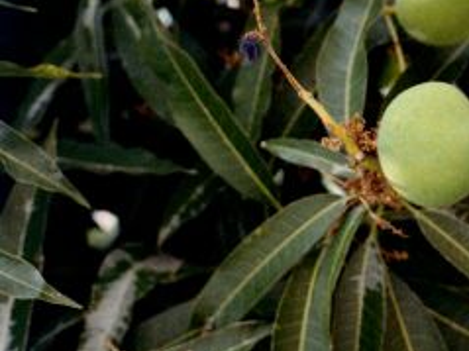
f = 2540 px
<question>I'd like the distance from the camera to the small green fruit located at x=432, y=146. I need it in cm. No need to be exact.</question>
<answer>Approximately 137 cm.</answer>
